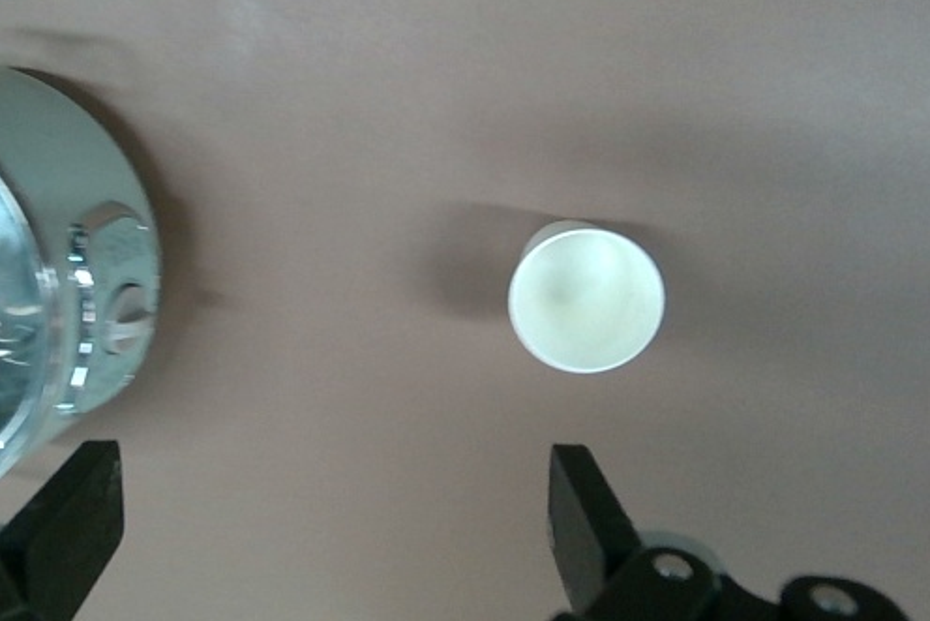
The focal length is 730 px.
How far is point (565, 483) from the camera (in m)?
0.137
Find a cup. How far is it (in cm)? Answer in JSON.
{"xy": [597, 331], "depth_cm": 38.9}
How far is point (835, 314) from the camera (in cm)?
43.8
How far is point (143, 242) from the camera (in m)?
0.427
